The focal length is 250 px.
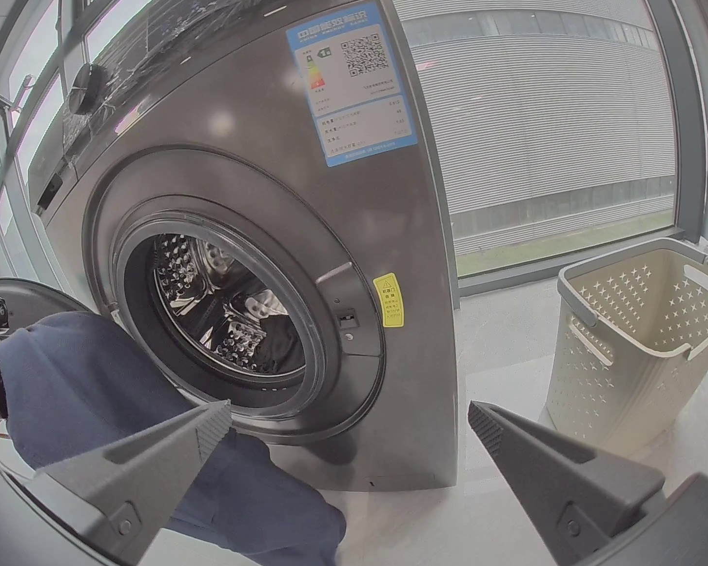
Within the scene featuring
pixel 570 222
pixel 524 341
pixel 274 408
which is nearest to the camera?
pixel 274 408

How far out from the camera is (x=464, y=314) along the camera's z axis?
0.919 meters

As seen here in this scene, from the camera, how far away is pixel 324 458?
1.263 ft

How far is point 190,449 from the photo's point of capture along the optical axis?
0.066 m

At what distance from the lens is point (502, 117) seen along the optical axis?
2.283 feet

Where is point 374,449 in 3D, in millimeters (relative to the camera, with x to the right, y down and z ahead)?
(33, 254, 347)

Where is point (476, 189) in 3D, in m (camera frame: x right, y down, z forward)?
(0.444, -0.335, 0.831)

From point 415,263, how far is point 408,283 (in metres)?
0.019

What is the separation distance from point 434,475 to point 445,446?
0.381 feet

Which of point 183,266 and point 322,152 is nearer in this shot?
point 322,152

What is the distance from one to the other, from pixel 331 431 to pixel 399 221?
313 mm

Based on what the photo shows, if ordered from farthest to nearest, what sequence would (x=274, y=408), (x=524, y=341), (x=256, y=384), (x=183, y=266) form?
(x=524, y=341), (x=183, y=266), (x=256, y=384), (x=274, y=408)

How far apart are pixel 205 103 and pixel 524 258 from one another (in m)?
1.169

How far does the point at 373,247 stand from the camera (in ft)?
0.668

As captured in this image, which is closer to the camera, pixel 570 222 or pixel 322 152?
pixel 322 152

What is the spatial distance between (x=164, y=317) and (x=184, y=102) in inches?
13.72

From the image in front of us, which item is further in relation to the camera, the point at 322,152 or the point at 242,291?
the point at 242,291

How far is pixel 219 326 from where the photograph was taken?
0.597m

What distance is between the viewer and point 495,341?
743 mm

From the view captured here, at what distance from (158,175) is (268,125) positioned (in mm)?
134

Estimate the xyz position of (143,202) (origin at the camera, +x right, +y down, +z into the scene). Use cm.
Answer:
(-22.9, -8.8, 21.7)

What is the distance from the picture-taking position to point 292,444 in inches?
14.77

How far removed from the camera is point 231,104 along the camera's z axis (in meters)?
0.160
